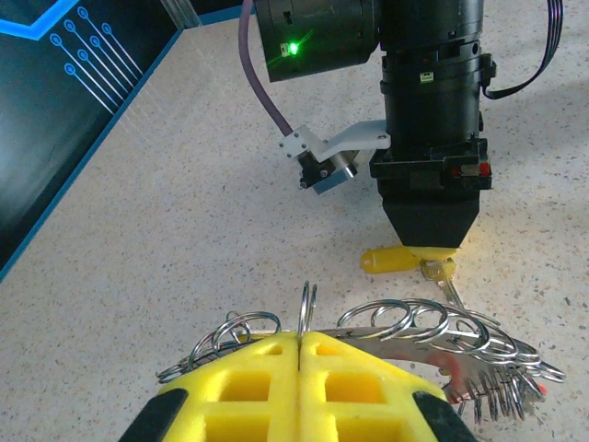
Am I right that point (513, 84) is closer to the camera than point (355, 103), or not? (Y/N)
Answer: Y.
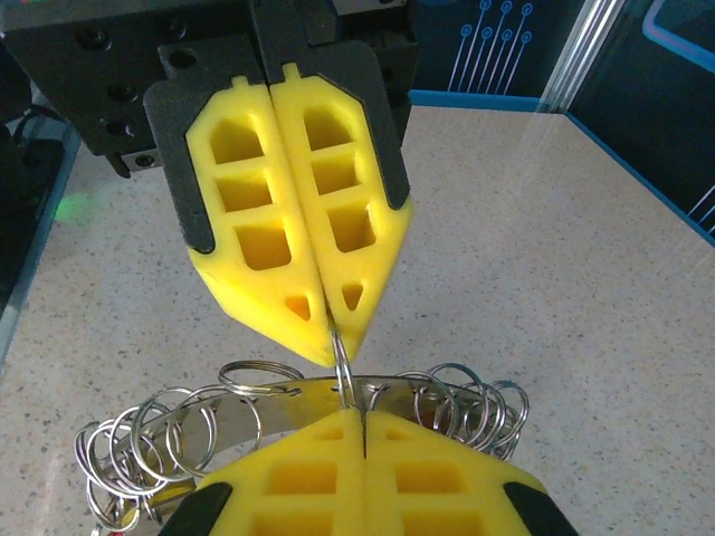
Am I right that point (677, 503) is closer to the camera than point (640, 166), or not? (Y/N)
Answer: Y.
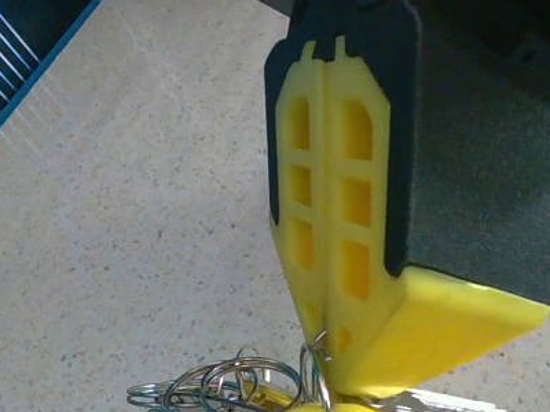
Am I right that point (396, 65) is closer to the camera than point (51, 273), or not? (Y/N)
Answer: Y.
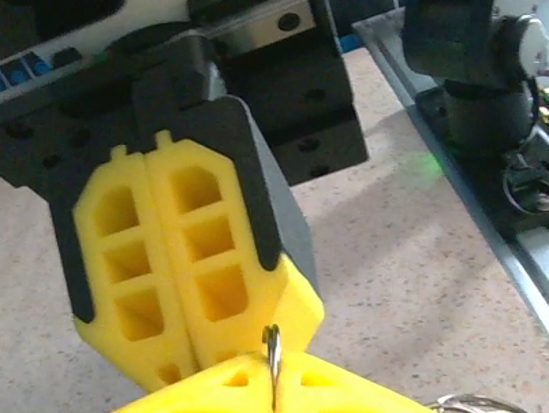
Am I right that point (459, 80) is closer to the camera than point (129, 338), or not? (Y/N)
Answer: N.
